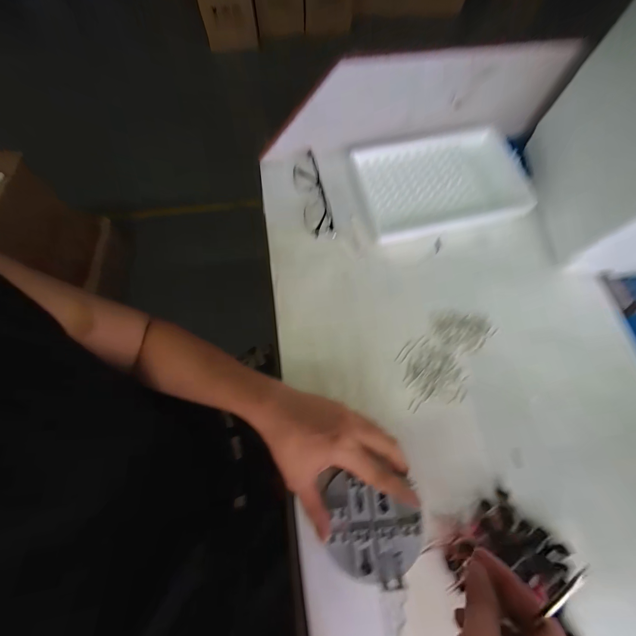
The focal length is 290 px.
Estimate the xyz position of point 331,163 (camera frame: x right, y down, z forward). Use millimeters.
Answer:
(21, -243, 458)

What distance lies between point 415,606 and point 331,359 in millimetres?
253

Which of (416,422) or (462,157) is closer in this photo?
(416,422)

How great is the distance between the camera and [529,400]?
0.346 metres

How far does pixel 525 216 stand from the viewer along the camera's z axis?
1.371 feet

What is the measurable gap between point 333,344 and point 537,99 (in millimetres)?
478

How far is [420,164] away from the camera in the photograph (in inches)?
17.68

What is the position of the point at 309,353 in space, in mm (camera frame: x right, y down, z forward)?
(-12, 47, 382)

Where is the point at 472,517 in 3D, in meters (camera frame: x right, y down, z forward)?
(0.161, 0.208, 0.305)

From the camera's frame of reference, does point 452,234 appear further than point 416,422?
Yes

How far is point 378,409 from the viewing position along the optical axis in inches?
13.71

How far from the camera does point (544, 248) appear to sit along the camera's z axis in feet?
1.363

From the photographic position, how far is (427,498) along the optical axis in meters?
0.313

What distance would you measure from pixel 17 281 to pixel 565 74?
0.676 m

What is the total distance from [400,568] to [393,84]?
54.9cm

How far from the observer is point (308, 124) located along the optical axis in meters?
0.427

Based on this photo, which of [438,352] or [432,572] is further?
[438,352]

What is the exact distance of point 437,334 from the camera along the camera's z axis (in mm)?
373

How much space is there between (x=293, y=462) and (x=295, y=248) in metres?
0.272

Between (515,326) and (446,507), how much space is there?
0.767 feet

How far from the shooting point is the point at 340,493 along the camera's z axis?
0.298 meters
